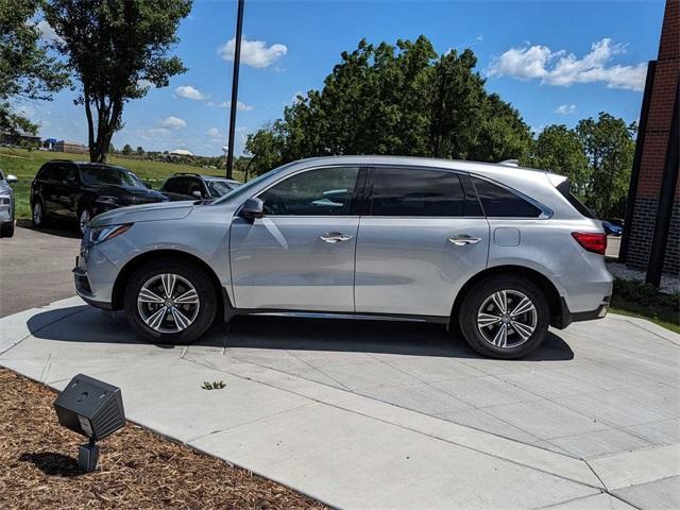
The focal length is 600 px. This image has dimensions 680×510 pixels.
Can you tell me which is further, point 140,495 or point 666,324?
point 666,324

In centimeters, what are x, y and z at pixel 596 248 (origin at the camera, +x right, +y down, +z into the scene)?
(232, -6, 538)

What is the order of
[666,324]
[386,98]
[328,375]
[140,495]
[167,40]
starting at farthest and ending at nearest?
[386,98], [167,40], [666,324], [328,375], [140,495]

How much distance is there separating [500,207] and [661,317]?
13.8 ft

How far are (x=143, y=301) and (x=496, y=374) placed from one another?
3.20 m

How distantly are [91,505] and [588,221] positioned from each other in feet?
15.1

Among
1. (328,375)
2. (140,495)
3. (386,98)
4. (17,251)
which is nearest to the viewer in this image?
(140,495)

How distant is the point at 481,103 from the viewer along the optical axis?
90.9 feet

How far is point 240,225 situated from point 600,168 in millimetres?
50490

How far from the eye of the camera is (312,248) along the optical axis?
17.4 ft

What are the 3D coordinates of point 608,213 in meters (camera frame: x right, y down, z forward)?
(22.07, -3.45, 48.97)

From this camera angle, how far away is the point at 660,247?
9.70 metres

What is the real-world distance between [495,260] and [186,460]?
10.6 feet

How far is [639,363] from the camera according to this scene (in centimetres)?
580

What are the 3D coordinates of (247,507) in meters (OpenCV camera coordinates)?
(-0.45, 1.22, 2.87)

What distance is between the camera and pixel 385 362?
5.26 m

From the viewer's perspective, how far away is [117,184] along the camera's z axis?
558 inches

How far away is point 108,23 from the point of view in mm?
17391

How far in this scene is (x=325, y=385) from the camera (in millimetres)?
4590

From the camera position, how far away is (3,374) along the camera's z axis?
4.46m

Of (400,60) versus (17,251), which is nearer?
(17,251)

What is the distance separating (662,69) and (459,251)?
978 centimetres
